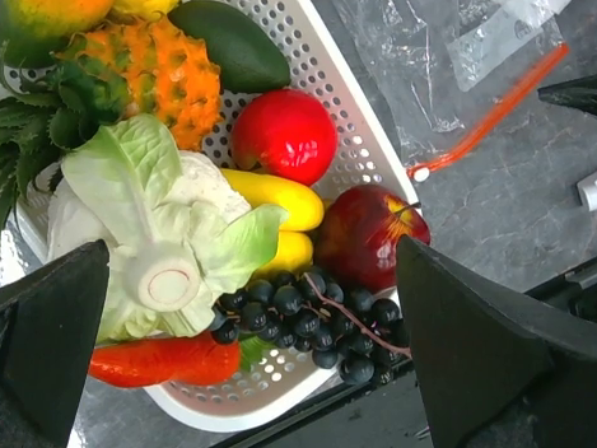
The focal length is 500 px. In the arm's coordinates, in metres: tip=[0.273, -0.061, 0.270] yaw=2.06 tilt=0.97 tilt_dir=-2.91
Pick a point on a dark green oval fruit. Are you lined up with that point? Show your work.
Dark green oval fruit: at (252, 64)
Going straight down, the gripper lands at: (177, 234)
Gap right in the image ≈ 0.073 m
Gap up in the image ≈ 0.120 m
Image right, in the arm's axes = (cos(yaw), sin(yaw)) = (cos(2.06), sin(2.06)) = (-0.470, 0.883)
Image up, in the arm's axes = (-sin(yaw), cos(yaw)) = (-0.883, -0.470)
Move = gap right * image right + gap up * image up = 0.073 * (-0.470, 0.883) + 0.120 * (-0.883, -0.470) = (-0.140, 0.008) m
Goal = tip + move = (0.273, -0.061) + (-0.140, 0.008) = (0.133, -0.053) m
Distance to move = sqrt((-0.140)^2 + 0.008^2) = 0.140 m
Lined up (within 0.02 m)? 0.140 >= 0.02, so no
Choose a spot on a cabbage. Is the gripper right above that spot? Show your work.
Cabbage: at (185, 248)
Going straight down, the gripper lands at: (177, 234)
Gap right in the image ≈ 0.004 m
Gap up in the image ≈ -0.008 m
Image right, in the arm's axes = (cos(yaw), sin(yaw)) = (cos(2.06), sin(2.06)) = (-0.470, 0.883)
Image up, in the arm's axes = (-sin(yaw), cos(yaw)) = (-0.883, -0.470)
Move = gap right * image right + gap up * image up = 0.004 * (-0.470, 0.883) + (-0.008) * (-0.883, -0.470) = (0.005, 0.007) m
Goal = tip + move = (0.273, -0.061) + (0.005, 0.007) = (0.278, -0.054) m
Distance to move = sqrt(0.005^2 + 0.007^2) = 0.009 m
Lined up (within 0.02 m)? 0.009 < 0.02, so yes
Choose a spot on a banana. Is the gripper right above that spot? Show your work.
Banana: at (261, 189)
Going straight down, the gripper lands at: (177, 234)
Gap right in the image ≈ 0.069 m
Gap up in the image ≈ 0.027 m
Image right, in the arm's axes = (cos(yaw), sin(yaw)) = (cos(2.06), sin(2.06)) = (-0.470, 0.883)
Image up, in the arm's axes = (-sin(yaw), cos(yaw)) = (-0.883, -0.470)
Move = gap right * image right + gap up * image up = 0.069 * (-0.470, 0.883) + 0.027 * (-0.883, -0.470) = (-0.056, 0.048) m
Goal = tip + move = (0.273, -0.061) + (-0.056, 0.048) = (0.217, -0.013) m
Distance to move = sqrt((-0.056)^2 + 0.048^2) = 0.074 m
Lined up (within 0.02 m)? 0.074 >= 0.02, so no
